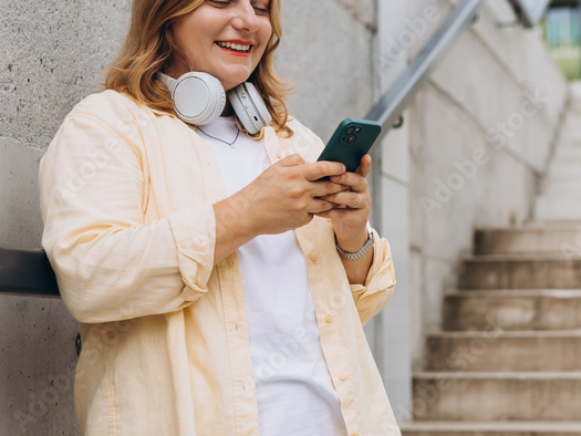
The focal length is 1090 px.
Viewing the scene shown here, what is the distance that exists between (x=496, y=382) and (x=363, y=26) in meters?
1.41

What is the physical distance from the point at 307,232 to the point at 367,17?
224cm

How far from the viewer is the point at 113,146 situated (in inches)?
57.8

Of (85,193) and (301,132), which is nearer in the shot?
(85,193)

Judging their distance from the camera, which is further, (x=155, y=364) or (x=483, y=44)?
(x=483, y=44)

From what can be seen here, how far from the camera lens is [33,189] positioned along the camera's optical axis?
1.86 meters

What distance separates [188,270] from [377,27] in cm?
255

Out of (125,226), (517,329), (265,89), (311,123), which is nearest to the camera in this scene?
(125,226)

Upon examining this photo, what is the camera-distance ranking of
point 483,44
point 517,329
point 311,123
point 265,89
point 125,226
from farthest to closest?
point 483,44
point 517,329
point 311,123
point 265,89
point 125,226

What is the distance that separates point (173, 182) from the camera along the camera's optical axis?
152 cm

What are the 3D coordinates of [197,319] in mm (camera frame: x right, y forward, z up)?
(-123, 1470, -135)

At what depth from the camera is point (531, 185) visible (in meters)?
6.60

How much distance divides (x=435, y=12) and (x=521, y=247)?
132cm

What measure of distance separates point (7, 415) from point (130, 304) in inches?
19.2

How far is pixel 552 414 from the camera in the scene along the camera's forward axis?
13.0 ft

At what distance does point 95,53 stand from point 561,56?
9.06 metres

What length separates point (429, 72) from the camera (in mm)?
3948

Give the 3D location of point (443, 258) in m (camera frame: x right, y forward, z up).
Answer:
(0.66, 4.69, -0.17)

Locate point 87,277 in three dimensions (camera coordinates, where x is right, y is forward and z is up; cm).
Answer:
(-25, 138, -7)

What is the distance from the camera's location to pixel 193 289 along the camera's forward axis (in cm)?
140

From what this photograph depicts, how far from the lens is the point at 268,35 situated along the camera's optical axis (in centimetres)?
167

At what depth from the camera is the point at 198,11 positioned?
1.59 m

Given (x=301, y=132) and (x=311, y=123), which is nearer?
(x=301, y=132)
